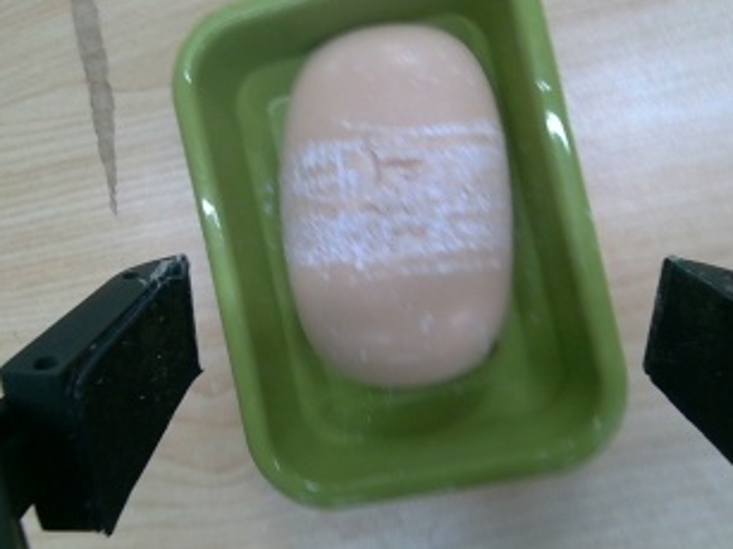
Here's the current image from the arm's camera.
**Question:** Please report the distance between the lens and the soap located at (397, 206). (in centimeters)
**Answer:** 12 cm

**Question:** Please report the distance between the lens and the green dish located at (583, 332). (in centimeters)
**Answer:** 12 cm

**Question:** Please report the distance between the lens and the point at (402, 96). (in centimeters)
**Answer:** 12 cm

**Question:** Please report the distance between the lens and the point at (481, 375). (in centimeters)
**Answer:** 15 cm

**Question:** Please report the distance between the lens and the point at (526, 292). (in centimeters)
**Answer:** 14 cm

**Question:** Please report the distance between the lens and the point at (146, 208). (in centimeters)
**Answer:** 17 cm

